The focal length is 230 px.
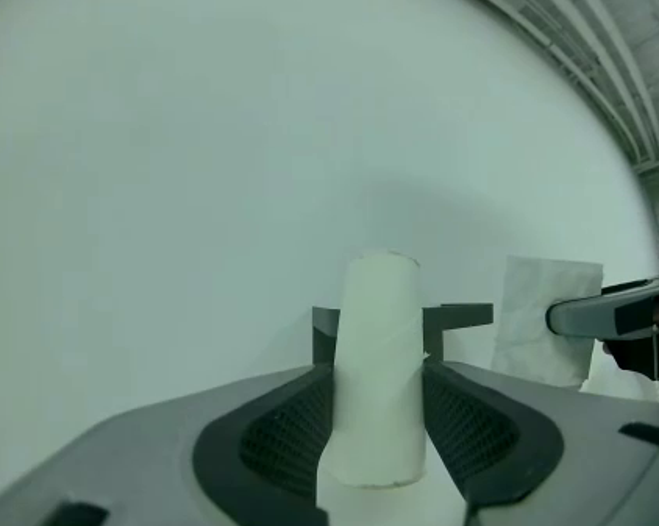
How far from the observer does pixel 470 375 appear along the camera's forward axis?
0.089m

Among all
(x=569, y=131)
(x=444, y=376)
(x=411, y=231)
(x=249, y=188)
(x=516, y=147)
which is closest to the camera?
(x=444, y=376)

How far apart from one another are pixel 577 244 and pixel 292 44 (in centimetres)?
79.6

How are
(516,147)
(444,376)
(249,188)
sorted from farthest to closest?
(516,147) > (249,188) > (444,376)

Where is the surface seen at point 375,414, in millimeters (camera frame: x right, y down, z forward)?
(20, 71, 100)

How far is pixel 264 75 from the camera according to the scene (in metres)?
0.278

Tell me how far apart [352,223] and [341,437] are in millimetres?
219

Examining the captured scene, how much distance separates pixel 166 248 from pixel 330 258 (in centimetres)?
17.5

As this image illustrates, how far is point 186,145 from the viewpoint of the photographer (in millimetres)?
243

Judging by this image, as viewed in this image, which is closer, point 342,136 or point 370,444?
point 370,444

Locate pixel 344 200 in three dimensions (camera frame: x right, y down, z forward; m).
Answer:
(0.017, -0.075, 0.278)

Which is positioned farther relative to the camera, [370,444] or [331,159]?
[331,159]

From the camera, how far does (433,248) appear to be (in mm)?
299

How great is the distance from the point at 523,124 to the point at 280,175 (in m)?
0.652

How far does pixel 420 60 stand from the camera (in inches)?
14.39

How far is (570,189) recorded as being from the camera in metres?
0.460

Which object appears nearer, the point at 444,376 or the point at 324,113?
the point at 444,376

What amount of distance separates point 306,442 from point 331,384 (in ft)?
0.095

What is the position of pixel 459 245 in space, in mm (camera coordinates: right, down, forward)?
(189, -24, 310)

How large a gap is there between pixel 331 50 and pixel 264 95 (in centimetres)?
16.5

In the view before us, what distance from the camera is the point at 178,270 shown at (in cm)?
22.8

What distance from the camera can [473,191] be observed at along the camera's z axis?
33.5 cm

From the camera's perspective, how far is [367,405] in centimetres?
10.1
